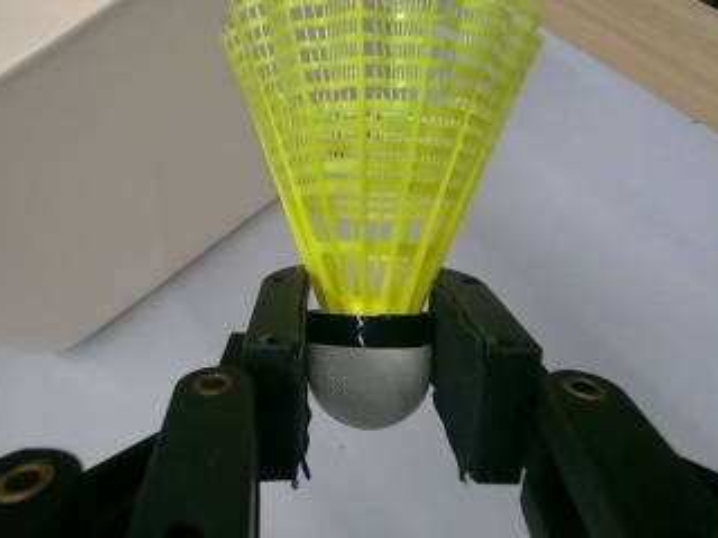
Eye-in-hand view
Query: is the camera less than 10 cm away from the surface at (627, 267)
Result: No
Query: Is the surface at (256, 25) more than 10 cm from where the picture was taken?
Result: No
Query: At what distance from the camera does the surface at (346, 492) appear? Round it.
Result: 21 cm
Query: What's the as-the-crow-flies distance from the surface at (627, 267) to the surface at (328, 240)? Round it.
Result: 20 cm
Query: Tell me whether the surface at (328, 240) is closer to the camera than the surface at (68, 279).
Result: Yes
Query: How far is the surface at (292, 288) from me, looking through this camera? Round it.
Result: 9 cm
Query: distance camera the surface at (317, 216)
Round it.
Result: 9 cm
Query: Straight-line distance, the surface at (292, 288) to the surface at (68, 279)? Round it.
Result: 15 cm
